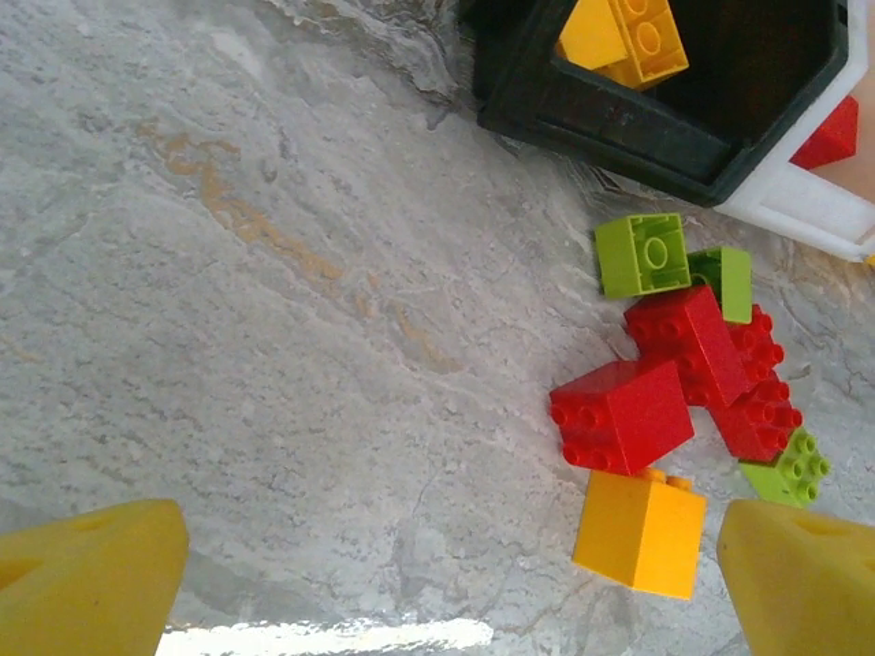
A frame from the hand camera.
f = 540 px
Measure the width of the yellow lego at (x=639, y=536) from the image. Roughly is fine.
I'd put it at 2 inches.
